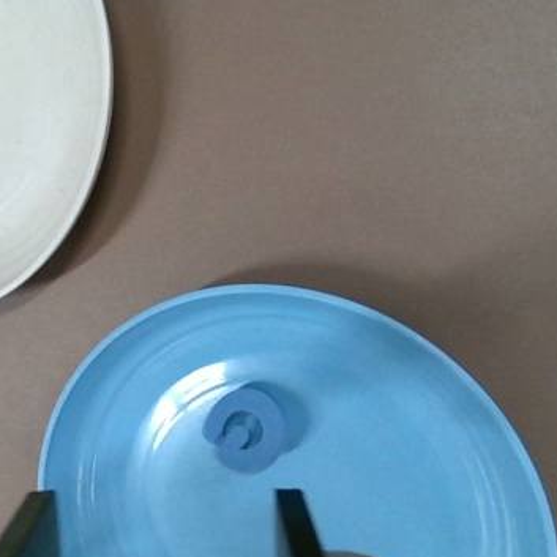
- the round blue letter at <251, 429> range from camera: 24.7 centimetres
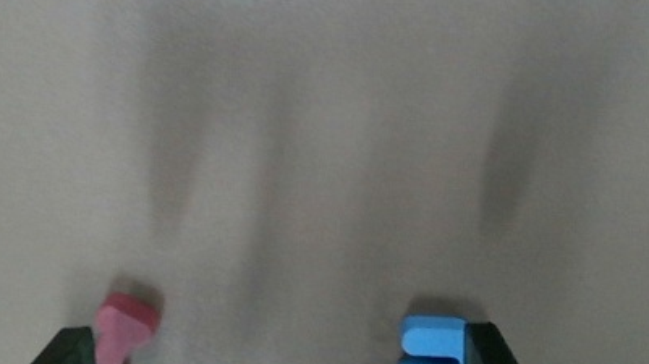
- the red letter at <125, 338> range from camera: 17.7 centimetres
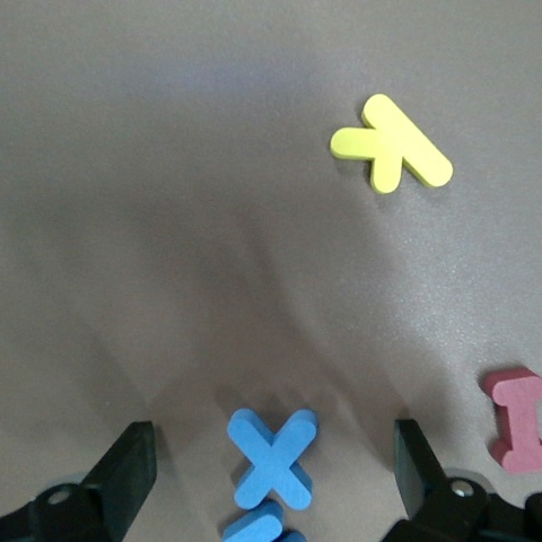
- the yellow letter at <391, 158> range from camera: 12.9 centimetres
